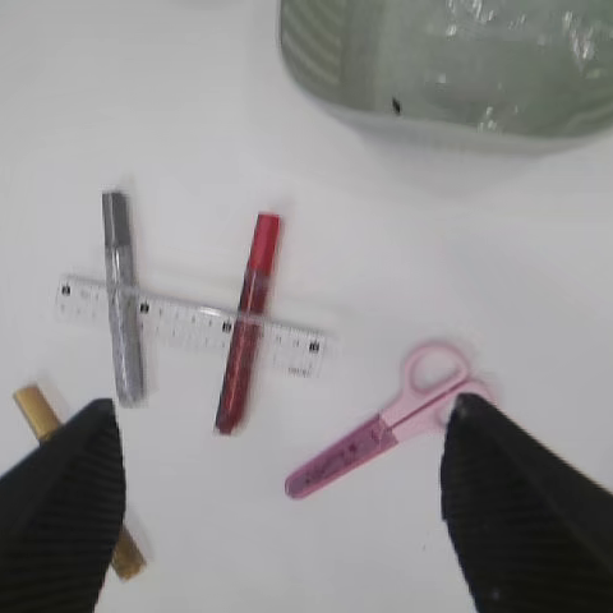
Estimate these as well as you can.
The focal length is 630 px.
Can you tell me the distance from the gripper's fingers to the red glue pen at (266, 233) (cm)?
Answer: Around 22.8 centimetres.
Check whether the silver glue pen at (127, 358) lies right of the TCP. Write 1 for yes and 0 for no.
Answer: 0
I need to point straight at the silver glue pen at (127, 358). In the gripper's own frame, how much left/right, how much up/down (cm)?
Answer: Left by 8.4 centimetres, then down by 11.5 centimetres.
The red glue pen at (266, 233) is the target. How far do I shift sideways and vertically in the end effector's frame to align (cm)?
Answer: Left by 0.3 centimetres, then down by 4.4 centimetres.
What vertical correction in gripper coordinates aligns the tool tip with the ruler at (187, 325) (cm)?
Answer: Down by 9.3 centimetres.
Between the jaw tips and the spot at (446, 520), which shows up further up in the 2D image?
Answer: The jaw tips.
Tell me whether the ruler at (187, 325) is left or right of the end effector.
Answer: Left.
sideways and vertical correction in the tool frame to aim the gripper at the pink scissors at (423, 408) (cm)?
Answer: Right by 7.9 centimetres, then down by 12.4 centimetres.
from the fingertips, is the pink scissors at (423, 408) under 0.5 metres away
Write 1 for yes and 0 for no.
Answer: 1
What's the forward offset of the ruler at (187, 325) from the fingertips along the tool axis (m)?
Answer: Around 0.211 metres.
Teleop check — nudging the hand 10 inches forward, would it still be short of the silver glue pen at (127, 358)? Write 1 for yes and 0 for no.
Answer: 0
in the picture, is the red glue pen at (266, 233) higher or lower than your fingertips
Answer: Higher.
